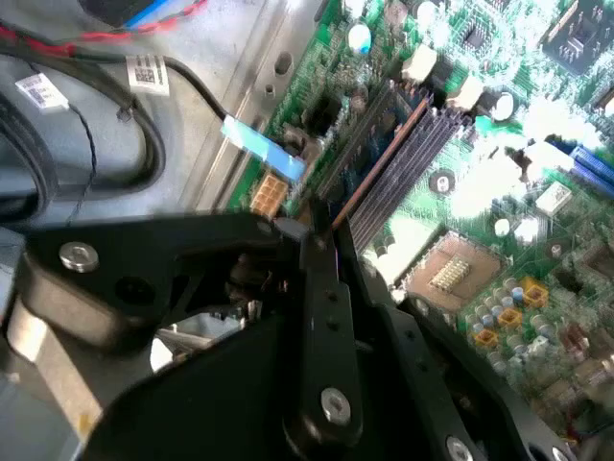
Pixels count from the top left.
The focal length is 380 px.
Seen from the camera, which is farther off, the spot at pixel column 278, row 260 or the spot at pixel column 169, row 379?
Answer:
spot at pixel column 278, row 260
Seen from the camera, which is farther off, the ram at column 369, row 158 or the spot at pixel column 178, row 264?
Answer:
ram at column 369, row 158
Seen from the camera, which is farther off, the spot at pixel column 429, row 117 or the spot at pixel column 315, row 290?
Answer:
spot at pixel column 429, row 117
